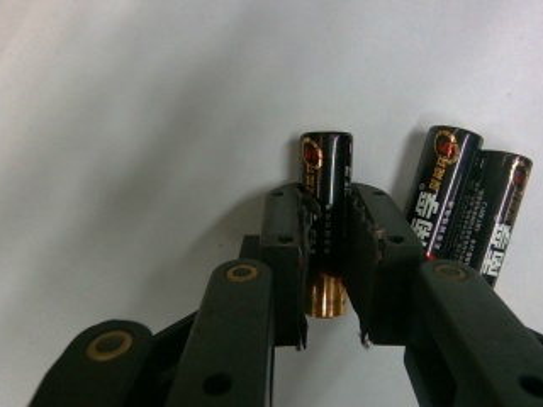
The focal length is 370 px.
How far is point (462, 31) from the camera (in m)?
0.104
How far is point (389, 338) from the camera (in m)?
0.071
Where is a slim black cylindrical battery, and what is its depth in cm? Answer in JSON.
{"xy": [453, 144], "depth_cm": 9.3}
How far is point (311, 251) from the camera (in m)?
0.092
